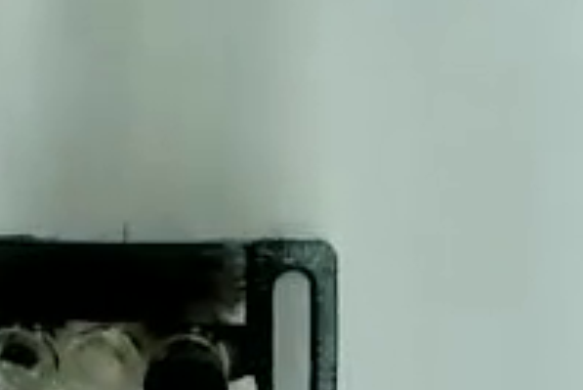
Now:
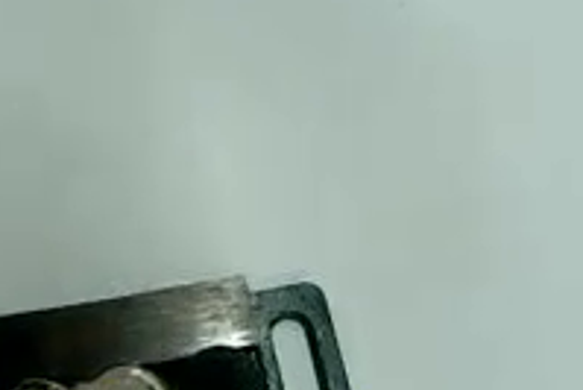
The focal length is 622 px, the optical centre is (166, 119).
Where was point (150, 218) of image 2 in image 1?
[182, 139]
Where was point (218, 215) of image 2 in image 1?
[252, 148]
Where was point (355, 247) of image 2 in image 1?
[386, 212]
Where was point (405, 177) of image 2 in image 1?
[459, 145]
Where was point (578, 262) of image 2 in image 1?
out of view
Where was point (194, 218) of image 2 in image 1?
[227, 147]
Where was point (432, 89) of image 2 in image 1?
[515, 49]
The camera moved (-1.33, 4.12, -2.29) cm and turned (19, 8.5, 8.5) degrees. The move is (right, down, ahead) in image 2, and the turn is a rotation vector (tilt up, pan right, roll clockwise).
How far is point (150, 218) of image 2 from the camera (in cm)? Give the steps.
Match in image 1: (182, 139)
Lens distortion: small
With the camera's turn undone = (182, 139) rotated by (-19, -8.5, -8.5) degrees = (106, 361)
Shift in y = 361 − 218 = 143 px
Pixels from centre = 361 − 119 = 242 px
Depth = (focal length × move down − pixels from centre × move ahead) ÷ shift = (622 × 4.12 − 242 × (-2.29)) ÷ 143 = (2562.64 − (-554.18)) ÷ 143 = 3116.82 ÷ 143 = 21.8 cm
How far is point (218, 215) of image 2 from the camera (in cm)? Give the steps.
Match in image 1: (252, 148)
Lens distortion: small
With the camera's turn undone = (252, 148) rotated by (-19, -8.5, -8.5) degrees = (181, 357)
Shift in y = 357 − 215 = 142 px
Pixels from centre = 357 − 119 = 238 px
Depth = (focal length × move down − pixels from centre × move ahead) ÷ shift = (622 × 4.12 − 238 × (-2.29)) ÷ 142 = (2562.64 − (-545.02)) ÷ 142 = 3107.66 ÷ 142 = 21.9 cm
